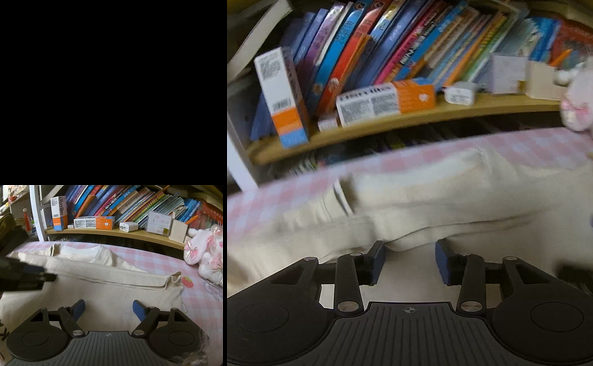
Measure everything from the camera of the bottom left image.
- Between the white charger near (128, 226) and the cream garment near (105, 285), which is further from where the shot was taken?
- the white charger
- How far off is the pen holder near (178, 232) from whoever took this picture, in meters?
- 0.259m
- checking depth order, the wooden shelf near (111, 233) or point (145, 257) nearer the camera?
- point (145, 257)
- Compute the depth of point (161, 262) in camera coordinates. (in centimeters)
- 25.0cm
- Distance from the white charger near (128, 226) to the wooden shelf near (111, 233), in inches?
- 2.4in
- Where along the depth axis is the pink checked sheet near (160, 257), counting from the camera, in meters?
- 0.270m
